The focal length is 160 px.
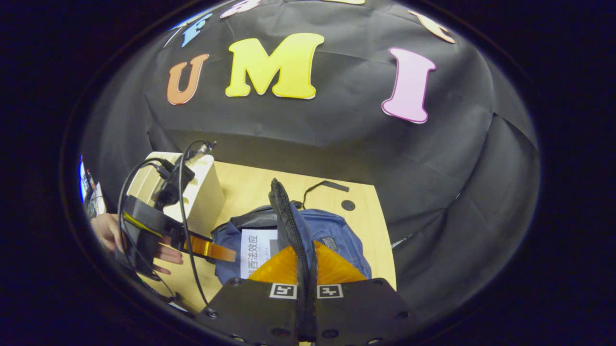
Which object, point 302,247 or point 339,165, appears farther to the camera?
point 339,165

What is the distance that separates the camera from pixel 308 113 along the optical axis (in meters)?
0.49

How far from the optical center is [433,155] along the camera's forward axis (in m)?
0.46

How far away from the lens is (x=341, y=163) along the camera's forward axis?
2.015ft

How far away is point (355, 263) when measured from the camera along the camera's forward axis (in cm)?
35.2

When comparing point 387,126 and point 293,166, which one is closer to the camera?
point 387,126

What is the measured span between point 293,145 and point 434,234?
2.959 feet

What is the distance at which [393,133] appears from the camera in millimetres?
460

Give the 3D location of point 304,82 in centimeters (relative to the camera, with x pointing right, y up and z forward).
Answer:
(-0.1, 39.3, 41.7)

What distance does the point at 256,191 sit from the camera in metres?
0.60

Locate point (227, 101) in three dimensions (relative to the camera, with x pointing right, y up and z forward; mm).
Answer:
(-313, 399, 502)

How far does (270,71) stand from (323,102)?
0.23 m

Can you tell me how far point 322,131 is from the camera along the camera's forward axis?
1.714ft

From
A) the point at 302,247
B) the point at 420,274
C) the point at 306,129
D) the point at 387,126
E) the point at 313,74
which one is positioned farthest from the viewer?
the point at 420,274

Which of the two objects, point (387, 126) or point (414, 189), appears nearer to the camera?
point (387, 126)

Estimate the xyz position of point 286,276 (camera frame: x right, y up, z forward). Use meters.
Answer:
(-0.011, -0.063, 0.084)

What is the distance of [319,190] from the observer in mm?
644

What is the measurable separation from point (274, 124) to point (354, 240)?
1.711ft

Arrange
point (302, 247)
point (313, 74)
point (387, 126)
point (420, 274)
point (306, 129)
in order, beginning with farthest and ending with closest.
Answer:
point (420, 274) > point (306, 129) > point (387, 126) > point (313, 74) > point (302, 247)

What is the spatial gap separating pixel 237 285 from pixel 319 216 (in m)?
0.41

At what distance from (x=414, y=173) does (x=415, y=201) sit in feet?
0.57

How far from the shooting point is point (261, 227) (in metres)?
0.42

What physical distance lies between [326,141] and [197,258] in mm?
620
